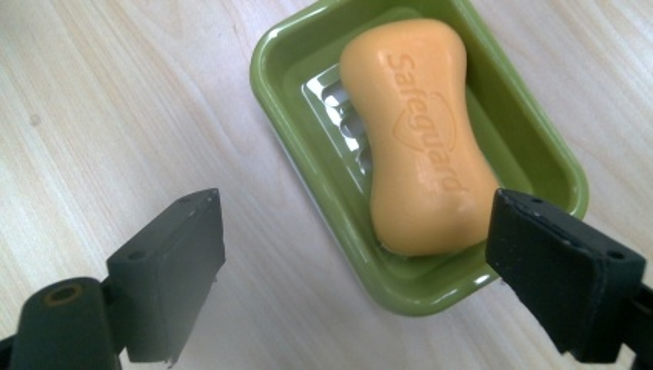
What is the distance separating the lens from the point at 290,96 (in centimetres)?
15.1

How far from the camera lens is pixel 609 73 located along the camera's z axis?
0.164 meters

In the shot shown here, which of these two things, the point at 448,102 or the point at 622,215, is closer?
the point at 448,102

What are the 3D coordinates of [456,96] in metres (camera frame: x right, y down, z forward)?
(0.049, -0.033, 0.124)

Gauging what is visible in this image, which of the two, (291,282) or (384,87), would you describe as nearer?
(384,87)

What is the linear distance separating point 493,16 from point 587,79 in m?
0.056

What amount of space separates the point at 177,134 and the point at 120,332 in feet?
0.404

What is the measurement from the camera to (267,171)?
6.54 inches

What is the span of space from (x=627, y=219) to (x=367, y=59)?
5.70 inches

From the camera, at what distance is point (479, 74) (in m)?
0.140

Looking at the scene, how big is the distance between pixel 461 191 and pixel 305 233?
7.5cm

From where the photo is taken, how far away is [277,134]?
0.133m

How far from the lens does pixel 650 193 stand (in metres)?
0.158

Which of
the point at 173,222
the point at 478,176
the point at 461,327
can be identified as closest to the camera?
the point at 173,222

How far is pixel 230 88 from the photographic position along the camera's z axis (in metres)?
0.172

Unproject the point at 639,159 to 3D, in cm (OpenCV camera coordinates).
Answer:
(15.0, -1.2, 15.9)

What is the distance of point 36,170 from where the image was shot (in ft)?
0.567

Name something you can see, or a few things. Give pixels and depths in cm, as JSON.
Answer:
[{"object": "green soap dish", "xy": [285, 70], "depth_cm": 14.9}, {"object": "orange soap bar", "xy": [416, 139], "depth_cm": 12.1}]
